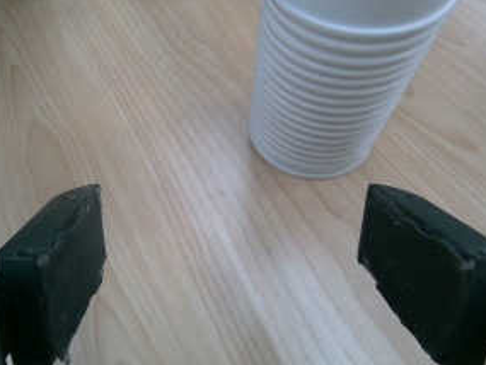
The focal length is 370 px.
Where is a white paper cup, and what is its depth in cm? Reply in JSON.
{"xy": [347, 33], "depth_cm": 12.7}
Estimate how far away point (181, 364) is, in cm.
16.2
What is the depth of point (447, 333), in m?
0.07
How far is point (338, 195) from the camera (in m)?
0.20
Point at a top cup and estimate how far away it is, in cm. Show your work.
Pixel: (350, 11)
Opposite edges: (282, 11), (447, 11)
Apparent size = 447 - 282 = 165 px
True size ≈ 5.6 cm
Depth = focal length * true size / apparent size = 370 * 5.6 / 165 = 12.6 cm
